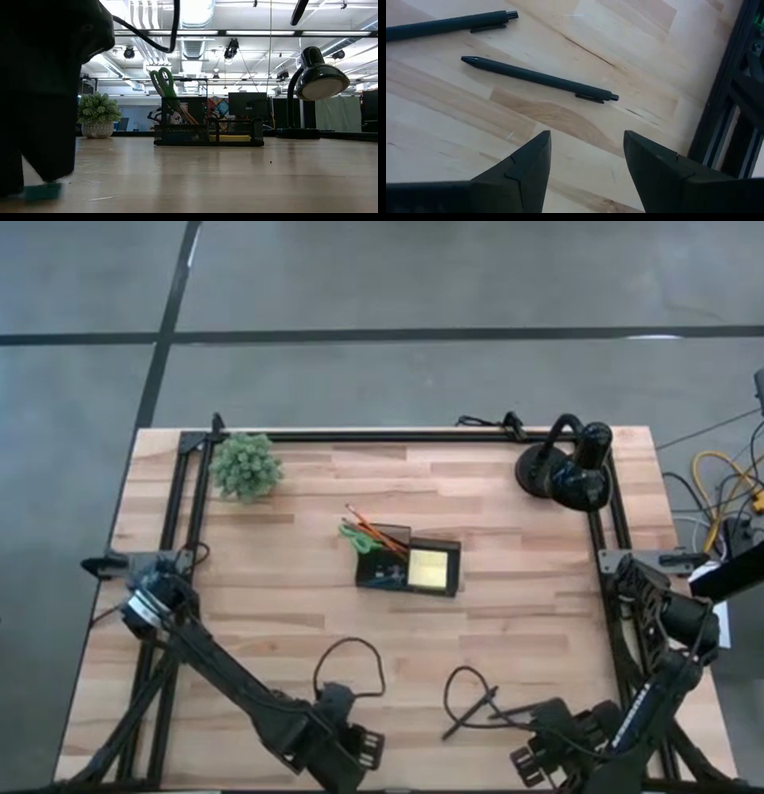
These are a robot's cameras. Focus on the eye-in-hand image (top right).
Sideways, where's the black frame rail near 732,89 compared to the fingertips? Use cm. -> It's 16.3 cm right.
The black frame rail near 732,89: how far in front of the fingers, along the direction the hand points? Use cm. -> 10.7 cm.
